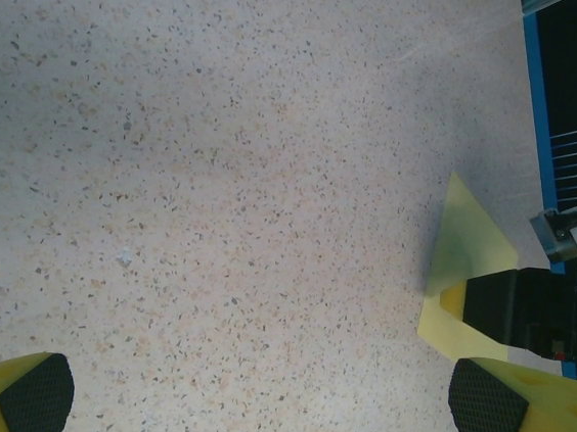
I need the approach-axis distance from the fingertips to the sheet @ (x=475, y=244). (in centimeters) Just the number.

33.0

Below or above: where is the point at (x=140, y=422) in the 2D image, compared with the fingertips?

below

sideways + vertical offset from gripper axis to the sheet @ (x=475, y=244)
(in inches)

right by 9.6 and down by 5.8

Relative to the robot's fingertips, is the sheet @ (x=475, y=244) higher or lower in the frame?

higher

